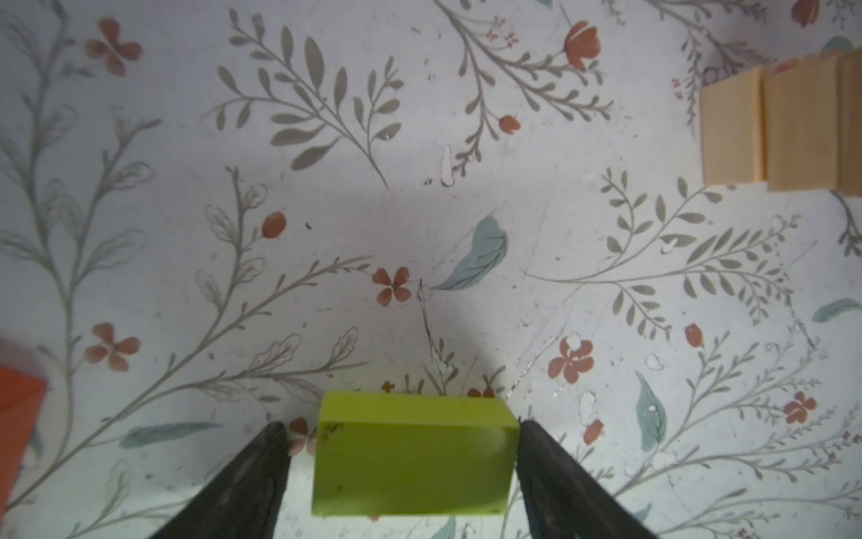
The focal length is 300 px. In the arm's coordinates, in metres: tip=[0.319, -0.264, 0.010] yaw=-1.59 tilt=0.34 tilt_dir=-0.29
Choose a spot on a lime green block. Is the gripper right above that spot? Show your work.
Lime green block: at (410, 467)
Where the gripper would land: (404, 441)
Error right in the picture ≈ 0.001 m
Error up in the picture ≈ -0.003 m
Picture right, in the arm's axes = (cos(yaw), sin(yaw)) = (cos(-1.59), sin(-1.59)) = (-0.019, -1.000)
Picture up, in the arm's axes = (-sin(yaw), cos(yaw)) = (1.000, -0.019)
Move = error right * picture right + error up * picture up = 0.001 * (-0.019, -1.000) + (-0.003) * (1.000, -0.019) = (-0.003, -0.001) m
Target = tip + move = (0.319, -0.264) + (-0.003, -0.001) = (0.316, -0.265) m
Distance to move = sqrt((-0.003)^2 + (-0.001)^2) = 0.003 m
Lined up (within 0.02 m)? 0.003 < 0.02, so yes
